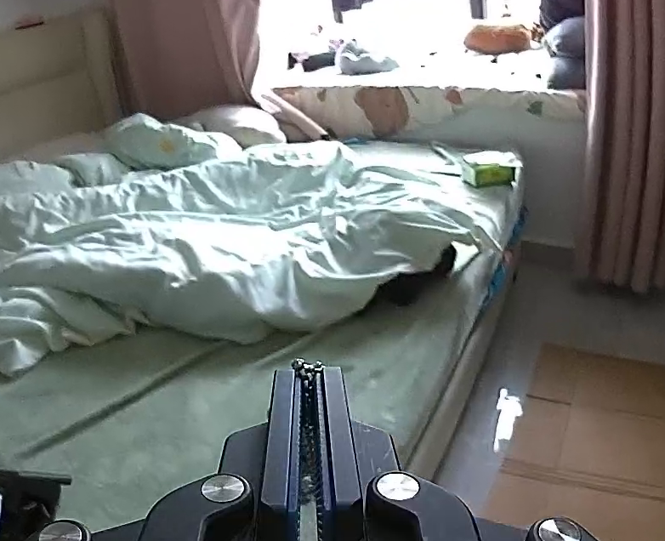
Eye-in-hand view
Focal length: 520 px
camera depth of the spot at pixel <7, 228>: 1.14 metres
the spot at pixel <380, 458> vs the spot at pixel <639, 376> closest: The spot at pixel <380, 458>
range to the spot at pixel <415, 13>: 2.48 metres
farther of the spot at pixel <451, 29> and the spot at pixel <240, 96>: The spot at pixel <451, 29>
